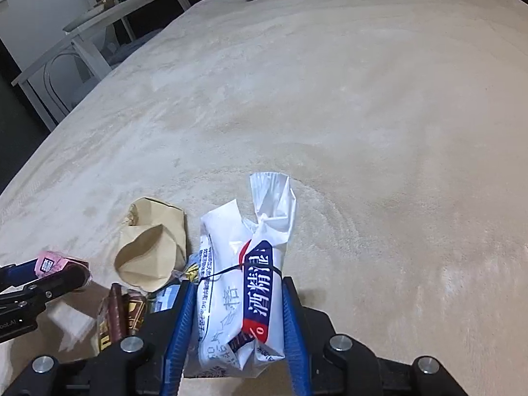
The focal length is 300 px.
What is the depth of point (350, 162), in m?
0.241
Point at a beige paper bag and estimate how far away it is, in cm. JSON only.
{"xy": [152, 238], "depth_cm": 21.8}
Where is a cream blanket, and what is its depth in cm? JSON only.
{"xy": [449, 137], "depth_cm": 21.4}
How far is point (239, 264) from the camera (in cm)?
10.9
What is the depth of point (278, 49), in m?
0.465
